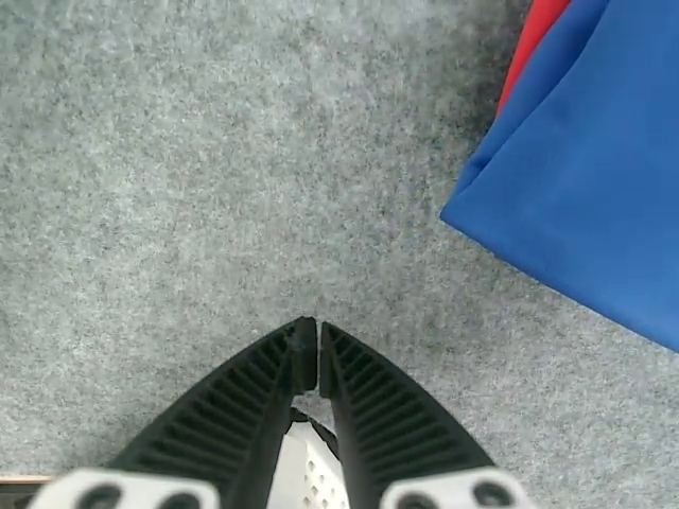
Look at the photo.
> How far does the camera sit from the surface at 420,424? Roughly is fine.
9 cm
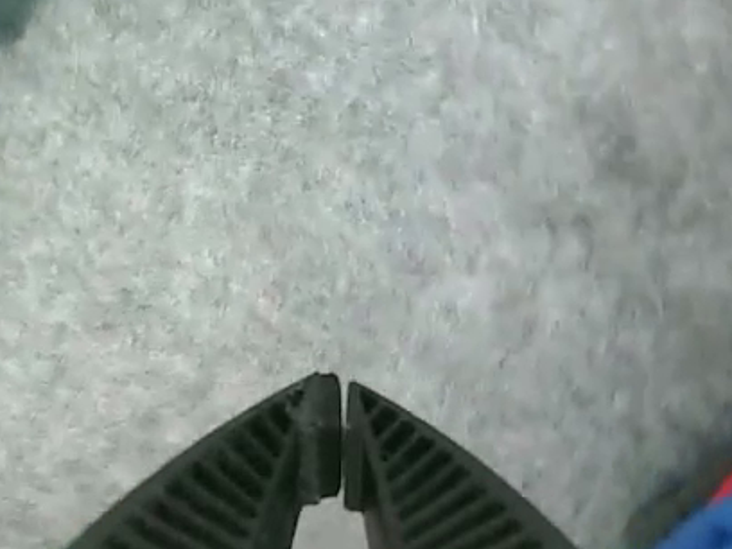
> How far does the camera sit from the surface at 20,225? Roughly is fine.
22 cm
